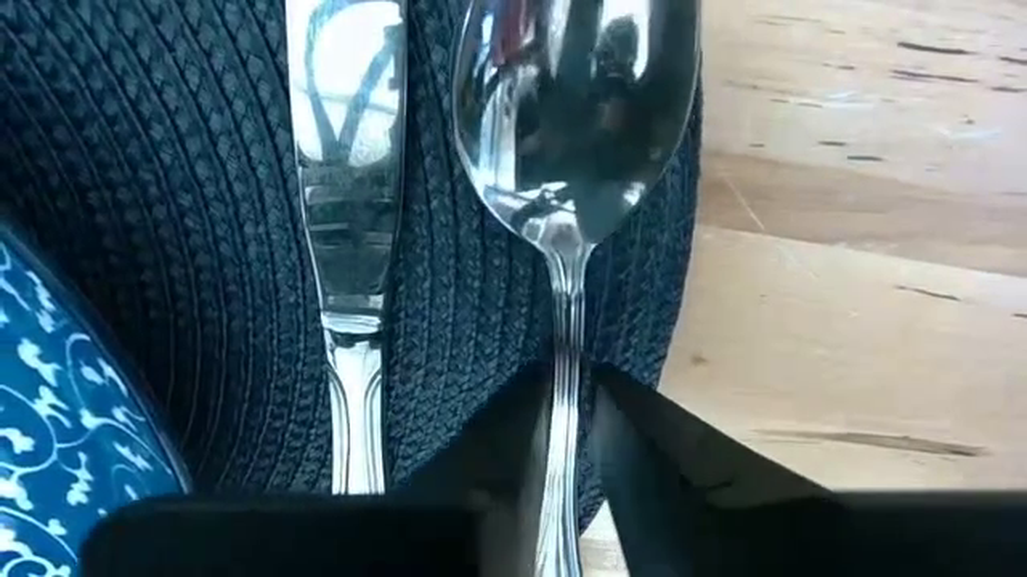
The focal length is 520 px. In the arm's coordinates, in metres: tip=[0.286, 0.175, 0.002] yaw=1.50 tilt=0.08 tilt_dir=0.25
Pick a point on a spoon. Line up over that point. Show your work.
Spoon: at (576, 112)
Where the gripper would land: (567, 380)
Offset right in the picture ~ -0.001 m
Offset up in the picture ~ 0.054 m
Picture right, in the arm's axes = (cos(yaw), sin(yaw)) = (cos(1.50), sin(1.50)) = (0.071, 0.997)
Picture up, in the arm's axes = (-sin(yaw), cos(yaw)) = (-0.997, 0.071)
Move = offset right * picture right + offset up * picture up = -0.001 * (0.071, 0.997) + 0.054 * (-0.997, 0.071) = (-0.054, 0.003) m
Target = tip + move = (0.286, 0.175) + (-0.054, 0.003) = (0.232, 0.178) m
Distance to move = sqrt((-0.054)**2 + 0.003**2) = 0.054 m
Lined up to begin with (within 0.02 m)? 0.054 >= 0.02, so no
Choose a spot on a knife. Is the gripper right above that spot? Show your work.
Knife: at (350, 193)
Where the gripper would land: (567, 380)
Offset right in the picture ~ -0.040 m
Offset up in the picture ~ 0.040 m
Picture right, in the arm's axes = (cos(yaw), sin(yaw)) = (cos(1.50), sin(1.50)) = (0.071, 0.997)
Picture up, in the arm's axes = (-sin(yaw), cos(yaw)) = (-0.997, 0.071)
Move = offset right * picture right + offset up * picture up = -0.040 * (0.071, 0.997) + 0.040 * (-0.997, 0.071) = (-0.043, -0.037) m
Target = tip + move = (0.286, 0.175) + (-0.043, -0.037) = (0.243, 0.138) m
Distance to move = sqrt((-0.043)**2 + (-0.037)**2) = 0.057 m
Lined up (within 0.02 m)? 0.057 >= 0.02, so no
